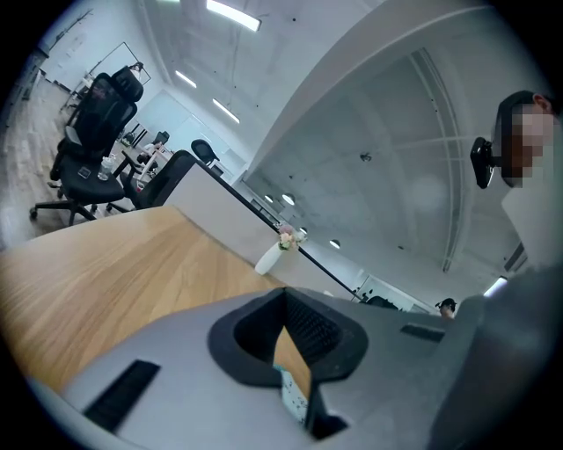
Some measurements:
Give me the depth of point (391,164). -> Estimated at 2.08 m.
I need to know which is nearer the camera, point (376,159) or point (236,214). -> Point (236,214) is nearer.
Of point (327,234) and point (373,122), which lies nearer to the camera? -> Point (373,122) is the nearer one.
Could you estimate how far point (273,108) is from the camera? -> It's 3.03 m away.
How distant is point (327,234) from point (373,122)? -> Somewhere around 5.16 m.
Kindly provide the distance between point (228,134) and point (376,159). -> I'd say 4.89 m.
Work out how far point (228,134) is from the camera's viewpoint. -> 4.22 m, roughly.
